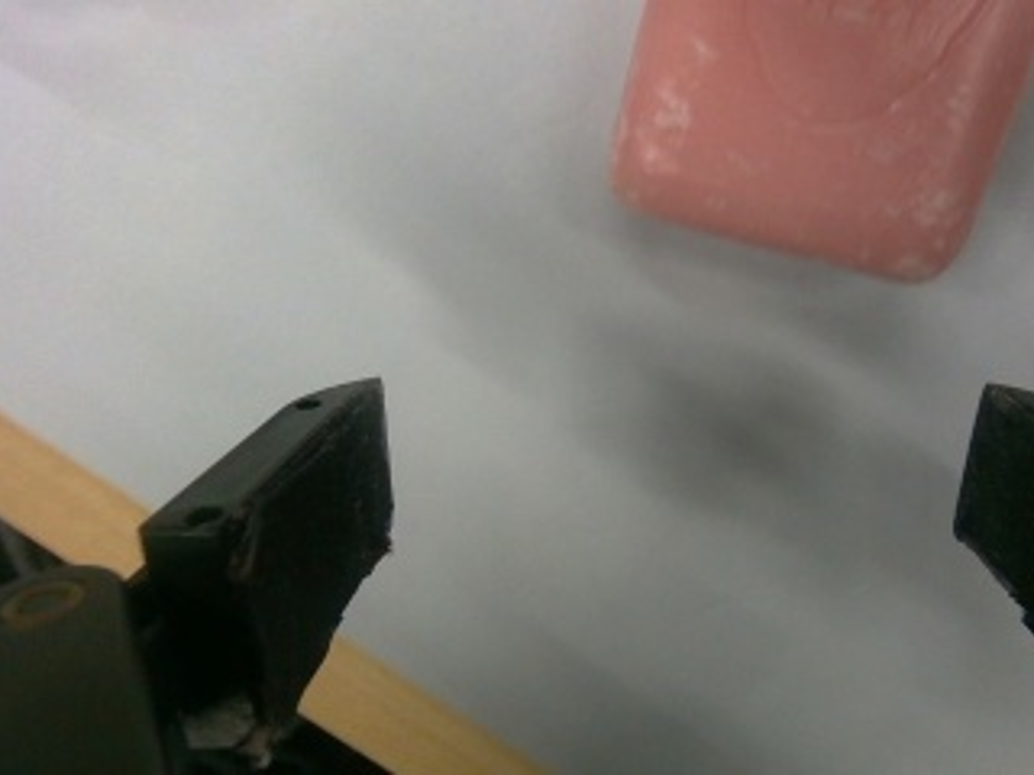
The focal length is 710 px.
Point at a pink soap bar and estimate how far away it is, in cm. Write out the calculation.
Location: (815, 117)
Edge pixels: (634, 55), (1001, 146)
Apparent size = sqrt((1001 - 634)^2 + (146 - 55)^2) = 378 px
True size ≈ 5.1 cm
Depth = focal length * true size / apparent size = 710 * 5.1 / 378 = 9.6 cm
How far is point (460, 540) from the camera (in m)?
0.149
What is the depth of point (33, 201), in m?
0.140
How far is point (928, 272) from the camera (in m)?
0.099
